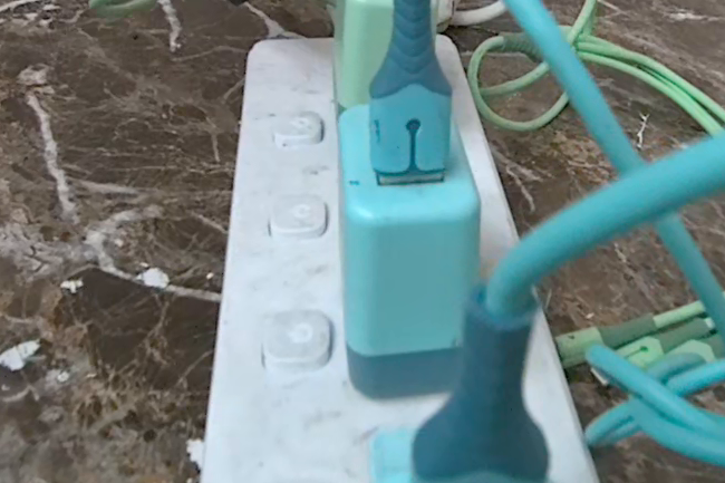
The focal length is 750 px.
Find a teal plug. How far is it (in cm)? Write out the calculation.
Location: (475, 445)
Endpoints: (420, 426), (537, 430)
Span in pixels = sqrt((537 - 420)^2 + (430 - 426)^2) = 117 px
Physical span: about 1.2 cm
Depth = focal length * physical span / span in pixels = 750 * 1.2 / 117 = 7.7 cm
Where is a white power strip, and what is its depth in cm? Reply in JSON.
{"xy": [289, 426], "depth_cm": 14.7}
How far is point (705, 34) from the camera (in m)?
0.383
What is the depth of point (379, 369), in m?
0.142
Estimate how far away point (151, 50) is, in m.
0.332
